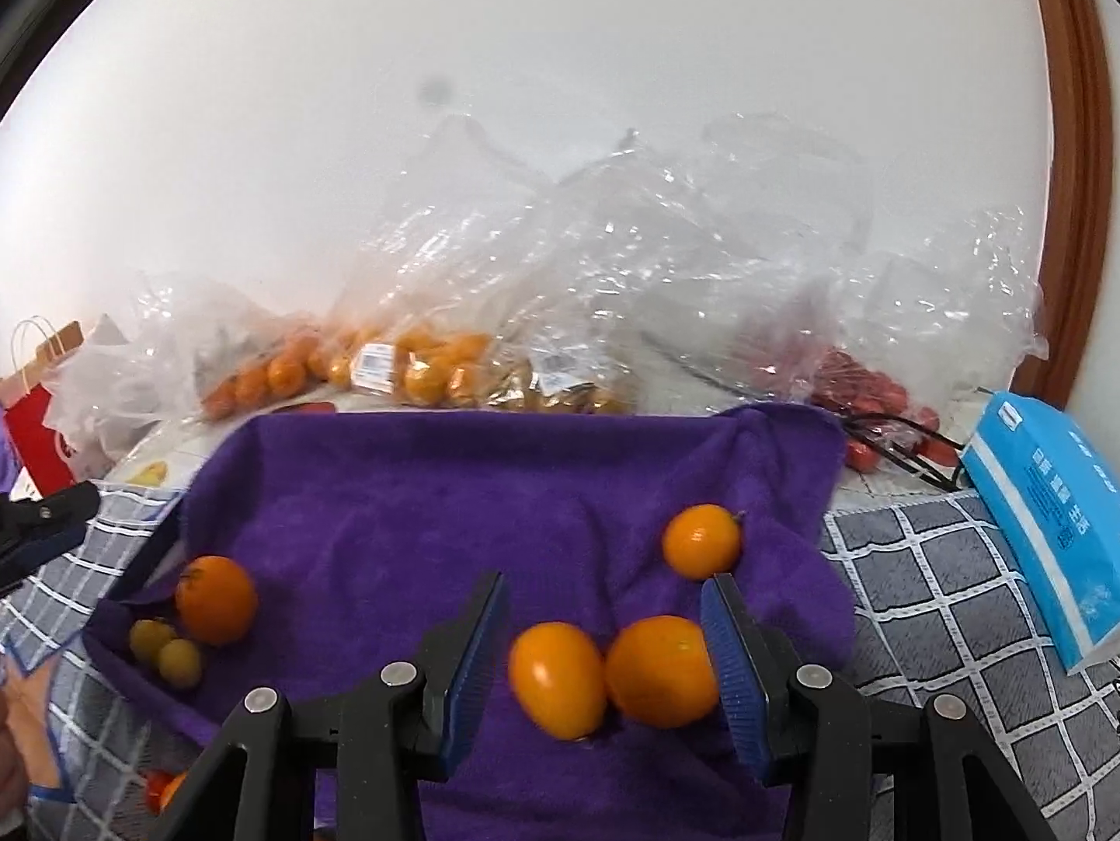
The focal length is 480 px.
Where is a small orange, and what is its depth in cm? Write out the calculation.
Pixel: (704, 537)
Edges: (664, 557), (739, 526)
Apparent size = sqrt((739 - 664)^2 + (557 - 526)^2) = 81 px
Real size ≈ 3.4 cm
Depth = focal length * real size / apparent size = 480 * 3.4 / 81 = 20.1 cm
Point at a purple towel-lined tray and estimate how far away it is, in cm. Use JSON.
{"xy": [363, 527], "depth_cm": 23.2}
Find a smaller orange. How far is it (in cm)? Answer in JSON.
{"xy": [217, 600], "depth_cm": 15.3}
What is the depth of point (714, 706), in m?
0.142
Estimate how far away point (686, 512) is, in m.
0.200
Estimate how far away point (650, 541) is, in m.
0.213
